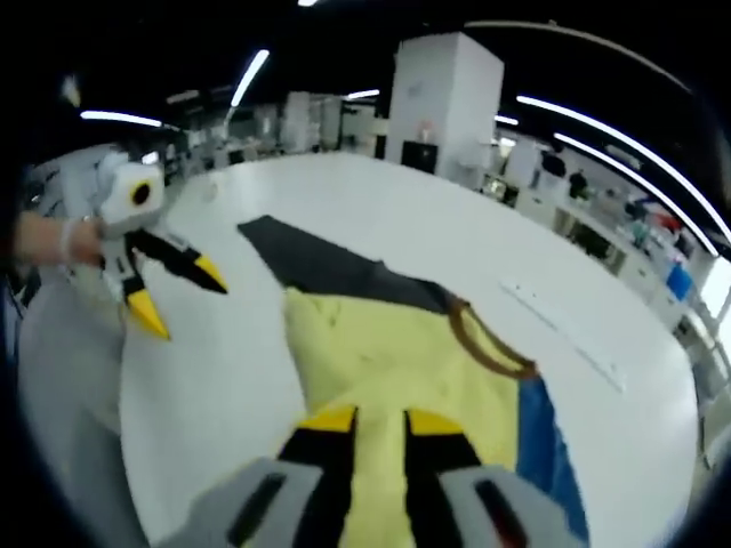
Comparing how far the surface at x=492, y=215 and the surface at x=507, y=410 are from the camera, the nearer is the surface at x=507, y=410.
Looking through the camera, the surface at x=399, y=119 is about 2441 mm away.
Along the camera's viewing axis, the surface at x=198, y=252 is 203 mm out.
